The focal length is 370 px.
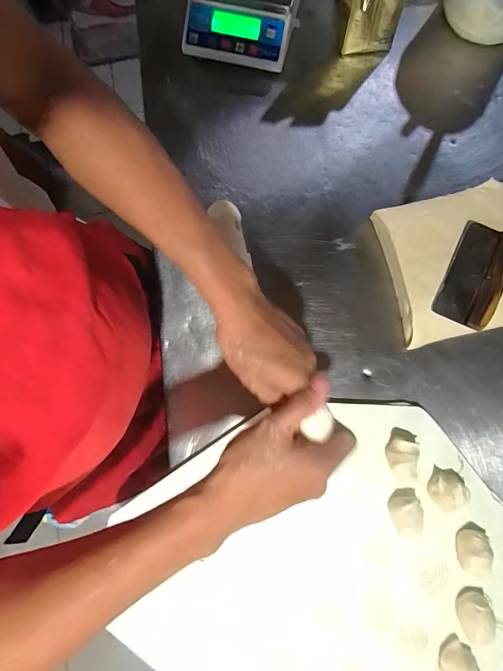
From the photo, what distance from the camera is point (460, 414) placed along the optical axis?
1.701 feet

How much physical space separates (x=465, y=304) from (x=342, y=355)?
0.19 metres

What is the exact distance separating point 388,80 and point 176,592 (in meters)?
0.87

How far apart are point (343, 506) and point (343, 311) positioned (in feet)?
0.90

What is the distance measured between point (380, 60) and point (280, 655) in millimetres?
928

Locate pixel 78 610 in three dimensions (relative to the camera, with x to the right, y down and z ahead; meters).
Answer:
(-0.118, 0.188, 0.292)

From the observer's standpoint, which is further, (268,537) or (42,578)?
(268,537)

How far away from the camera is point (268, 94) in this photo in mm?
577

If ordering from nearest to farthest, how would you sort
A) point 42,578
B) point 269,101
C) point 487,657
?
point 42,578, point 487,657, point 269,101

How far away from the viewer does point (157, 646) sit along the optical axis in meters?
0.52

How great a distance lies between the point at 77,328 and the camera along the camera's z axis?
0.32m

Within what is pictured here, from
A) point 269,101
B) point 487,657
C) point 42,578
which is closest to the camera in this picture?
point 42,578

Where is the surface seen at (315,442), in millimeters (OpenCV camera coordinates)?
(59, 94, 343)

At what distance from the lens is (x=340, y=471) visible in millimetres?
530

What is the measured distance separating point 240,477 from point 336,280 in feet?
1.14

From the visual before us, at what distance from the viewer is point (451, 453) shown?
50.9 centimetres

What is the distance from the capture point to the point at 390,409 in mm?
518

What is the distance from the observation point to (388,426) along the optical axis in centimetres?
51.4

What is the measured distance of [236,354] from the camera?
343 millimetres

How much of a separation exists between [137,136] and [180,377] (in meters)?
0.34

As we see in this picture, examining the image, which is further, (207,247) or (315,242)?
(315,242)

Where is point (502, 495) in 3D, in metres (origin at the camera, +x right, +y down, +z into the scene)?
(0.337, 0.210, 0.500)
